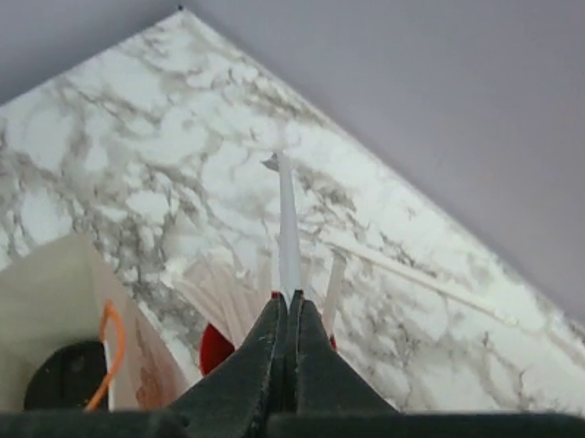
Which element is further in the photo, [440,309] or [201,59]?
[201,59]

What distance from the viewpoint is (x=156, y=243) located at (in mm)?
669

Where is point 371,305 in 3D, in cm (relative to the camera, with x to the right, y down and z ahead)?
(8.7, 9.5, 62.5)

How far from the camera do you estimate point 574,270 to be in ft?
1.91

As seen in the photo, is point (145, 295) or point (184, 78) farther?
point (184, 78)

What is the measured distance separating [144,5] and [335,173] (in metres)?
0.42

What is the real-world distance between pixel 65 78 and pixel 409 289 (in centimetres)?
55.1

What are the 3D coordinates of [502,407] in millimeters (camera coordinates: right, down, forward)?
(211, 190, 563)

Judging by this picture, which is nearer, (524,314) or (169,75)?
(524,314)

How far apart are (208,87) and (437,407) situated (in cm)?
51.4

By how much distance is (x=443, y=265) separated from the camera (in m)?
0.65

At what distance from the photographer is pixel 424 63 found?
58.6 centimetres

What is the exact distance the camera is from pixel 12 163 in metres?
0.73

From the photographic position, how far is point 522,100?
513mm

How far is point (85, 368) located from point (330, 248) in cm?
30.4

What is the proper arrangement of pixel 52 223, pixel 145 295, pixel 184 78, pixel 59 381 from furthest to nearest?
pixel 184 78
pixel 52 223
pixel 145 295
pixel 59 381

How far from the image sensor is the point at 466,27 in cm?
51.7

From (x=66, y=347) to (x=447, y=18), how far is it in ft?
1.45

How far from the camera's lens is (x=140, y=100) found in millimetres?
791

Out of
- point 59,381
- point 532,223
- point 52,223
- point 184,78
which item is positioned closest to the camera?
point 59,381

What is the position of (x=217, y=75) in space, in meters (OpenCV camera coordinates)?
(-0.104, -0.201, 0.817)

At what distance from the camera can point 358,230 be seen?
67.7 centimetres

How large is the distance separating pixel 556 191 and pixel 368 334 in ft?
0.78
